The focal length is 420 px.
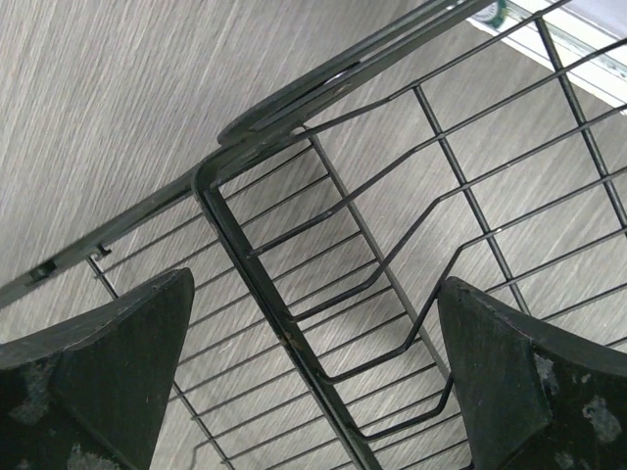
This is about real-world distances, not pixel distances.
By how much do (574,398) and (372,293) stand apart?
0.630 ft

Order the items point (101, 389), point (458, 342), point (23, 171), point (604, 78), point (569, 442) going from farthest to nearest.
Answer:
1. point (23, 171)
2. point (604, 78)
3. point (458, 342)
4. point (101, 389)
5. point (569, 442)

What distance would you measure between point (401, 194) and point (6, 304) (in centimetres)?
26.5

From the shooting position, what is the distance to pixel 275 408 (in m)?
0.28

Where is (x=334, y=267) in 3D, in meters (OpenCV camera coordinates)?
(0.013, 0.020, 0.260)

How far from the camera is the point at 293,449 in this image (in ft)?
0.95

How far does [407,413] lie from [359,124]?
186mm

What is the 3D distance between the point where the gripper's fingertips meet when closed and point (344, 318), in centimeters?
12.3

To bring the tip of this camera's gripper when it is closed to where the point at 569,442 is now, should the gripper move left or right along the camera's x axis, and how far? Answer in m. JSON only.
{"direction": "right", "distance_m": 0.044}

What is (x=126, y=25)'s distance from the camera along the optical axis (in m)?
0.24

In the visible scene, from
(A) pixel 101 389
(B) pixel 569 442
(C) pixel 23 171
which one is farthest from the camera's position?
(C) pixel 23 171

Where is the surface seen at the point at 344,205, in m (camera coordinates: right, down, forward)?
(0.018, -0.018, 0.251)

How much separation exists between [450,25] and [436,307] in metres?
0.16

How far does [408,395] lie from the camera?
0.891 feet

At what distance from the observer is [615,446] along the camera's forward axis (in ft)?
0.20

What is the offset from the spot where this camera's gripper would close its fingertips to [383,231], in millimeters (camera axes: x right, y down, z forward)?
(42, -19, 103)

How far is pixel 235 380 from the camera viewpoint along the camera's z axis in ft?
0.92

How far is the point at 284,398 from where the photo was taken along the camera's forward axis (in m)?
0.28

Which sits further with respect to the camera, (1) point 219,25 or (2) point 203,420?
(2) point 203,420

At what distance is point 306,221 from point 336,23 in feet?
0.37

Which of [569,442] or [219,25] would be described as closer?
[569,442]

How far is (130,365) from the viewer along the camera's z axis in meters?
0.10

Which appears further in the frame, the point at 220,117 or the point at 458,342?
the point at 220,117

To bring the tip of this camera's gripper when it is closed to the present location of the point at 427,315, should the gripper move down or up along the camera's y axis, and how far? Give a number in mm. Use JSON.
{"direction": "down", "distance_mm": 33}

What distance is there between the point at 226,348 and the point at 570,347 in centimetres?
22.4

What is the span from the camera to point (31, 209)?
0.27m

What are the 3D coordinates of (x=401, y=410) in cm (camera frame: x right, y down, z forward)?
(5.7, 11.5, 27.4)
